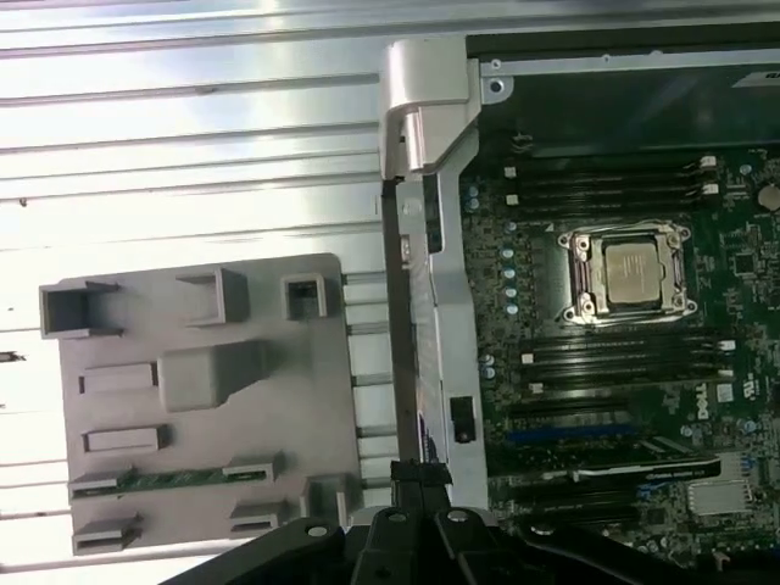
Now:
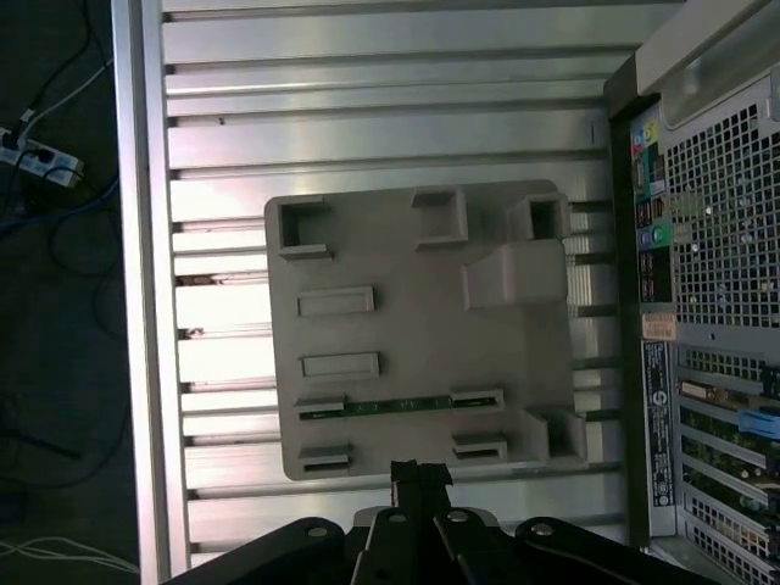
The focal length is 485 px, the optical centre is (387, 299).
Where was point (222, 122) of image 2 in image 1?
[24, 204]
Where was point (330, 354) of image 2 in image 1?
[116, 427]
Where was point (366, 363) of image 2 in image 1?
[146, 438]
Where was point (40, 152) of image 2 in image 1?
out of view
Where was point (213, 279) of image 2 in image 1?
[16, 355]
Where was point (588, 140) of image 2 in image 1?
[370, 212]
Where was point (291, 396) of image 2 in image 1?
[77, 471]
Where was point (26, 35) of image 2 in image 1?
out of view
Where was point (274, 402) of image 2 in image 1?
[67, 477]
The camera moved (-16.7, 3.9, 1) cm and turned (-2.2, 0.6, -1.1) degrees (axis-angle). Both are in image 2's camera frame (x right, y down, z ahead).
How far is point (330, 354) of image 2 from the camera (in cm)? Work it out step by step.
Match in image 1: (116, 427)
Lens distortion: small
Without the rotation = (116, 427) rotated by (2.2, -0.6, 1.1) degrees = (110, 403)
Shift in x = 110 - 330 = -220 px
Pixels from centre = 110 - 387 = -277 px
Depth = (focal length × move right - pixels from centre × move ahead) / shift = (485 × (-16.7) - (-277) × 1) / (-220) = (-8099.5 - (-277)) / (-220) = -7822.5 / (-220) = 35.6 cm
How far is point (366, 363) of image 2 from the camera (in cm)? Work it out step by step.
Match in image 1: (146, 438)
Lens distortion: small
Without the rotation = (146, 438) rotated by (2.2, -0.6, 1.1) degrees = (140, 414)
Shift in x = 140 - 366 = -226 px
Pixels from centre = 140 - 387 = -247 px
Depth = (focal length × move right - pixels from centre × move ahead) / shift = (485 × (-16.7) - (-247) × 1) / (-226) = (-8099.5 - (-247)) / (-226) = -7852.5 / (-226) = 34.7 cm
